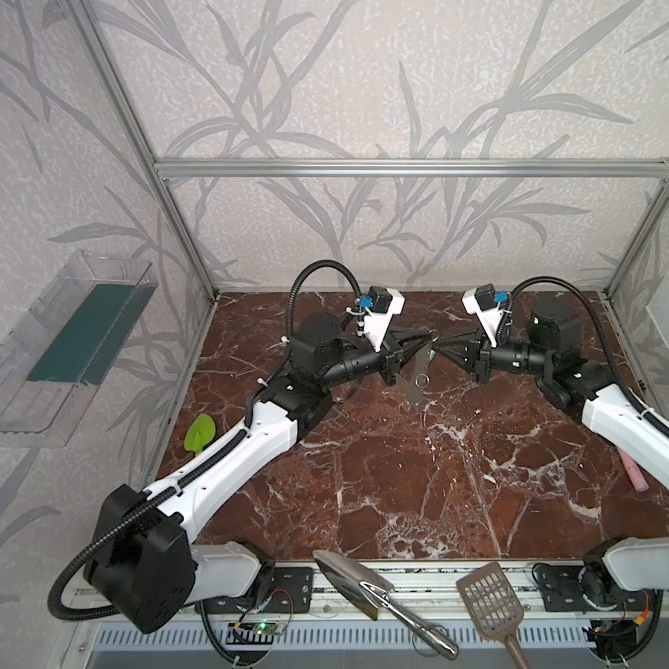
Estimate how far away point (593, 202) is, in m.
1.068
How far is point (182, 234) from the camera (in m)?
1.079
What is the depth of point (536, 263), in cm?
122.4
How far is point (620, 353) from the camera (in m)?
1.111
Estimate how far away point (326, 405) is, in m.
0.601
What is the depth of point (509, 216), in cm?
110.2
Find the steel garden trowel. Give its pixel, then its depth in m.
(365, 587), 0.743 m
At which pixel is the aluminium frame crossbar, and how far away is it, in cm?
(160, 168), 96.0 cm
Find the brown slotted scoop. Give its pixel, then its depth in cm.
(491, 598), 72.7 cm
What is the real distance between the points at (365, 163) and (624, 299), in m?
0.847
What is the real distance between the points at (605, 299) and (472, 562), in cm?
85.7
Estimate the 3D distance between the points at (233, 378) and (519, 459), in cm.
70.3
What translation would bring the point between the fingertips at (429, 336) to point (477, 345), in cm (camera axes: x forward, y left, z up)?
-3.5, -7.3, -1.3
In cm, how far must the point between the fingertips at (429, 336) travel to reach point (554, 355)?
19.8
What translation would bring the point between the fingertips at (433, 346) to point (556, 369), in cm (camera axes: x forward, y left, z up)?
-10.5, -16.9, -2.9
